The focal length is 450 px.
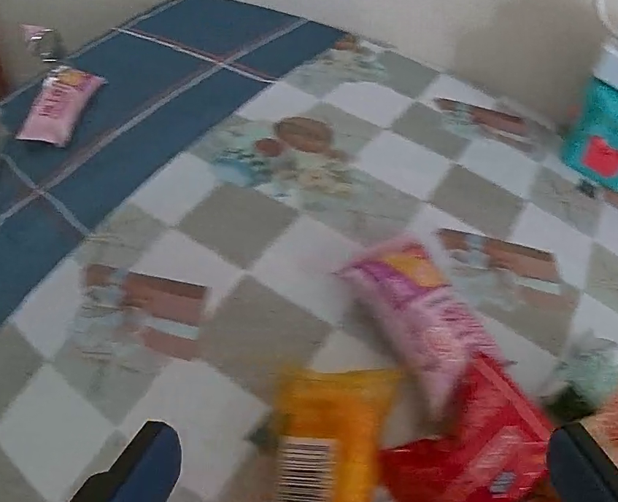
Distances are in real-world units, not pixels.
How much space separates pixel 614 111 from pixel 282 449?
1.162ft

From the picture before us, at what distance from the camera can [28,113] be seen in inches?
15.42

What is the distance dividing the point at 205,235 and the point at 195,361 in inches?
3.55

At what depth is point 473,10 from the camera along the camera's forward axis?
390 millimetres

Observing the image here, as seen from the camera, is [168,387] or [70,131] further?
[70,131]

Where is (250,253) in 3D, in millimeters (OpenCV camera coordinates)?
(-38, 2, 288)

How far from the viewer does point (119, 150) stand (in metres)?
0.350

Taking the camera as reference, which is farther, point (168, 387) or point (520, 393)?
point (168, 387)

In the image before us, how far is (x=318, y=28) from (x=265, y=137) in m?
0.222

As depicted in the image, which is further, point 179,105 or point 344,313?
point 179,105

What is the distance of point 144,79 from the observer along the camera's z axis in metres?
0.418

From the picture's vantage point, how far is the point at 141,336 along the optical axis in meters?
0.250

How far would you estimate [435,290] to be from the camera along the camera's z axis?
0.770 feet

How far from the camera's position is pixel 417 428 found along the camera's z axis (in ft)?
0.731

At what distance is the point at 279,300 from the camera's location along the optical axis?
0.880 ft

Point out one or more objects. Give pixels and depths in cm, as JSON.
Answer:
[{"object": "teal box", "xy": [614, 143], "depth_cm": 31.6}, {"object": "pink packet", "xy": [59, 103], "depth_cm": 34.6}, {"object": "yellow packet", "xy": [321, 482], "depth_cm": 16.8}]

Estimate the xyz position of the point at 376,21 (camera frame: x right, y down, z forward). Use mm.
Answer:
(69, -265, 462)

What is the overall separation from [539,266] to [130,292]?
11.02 inches
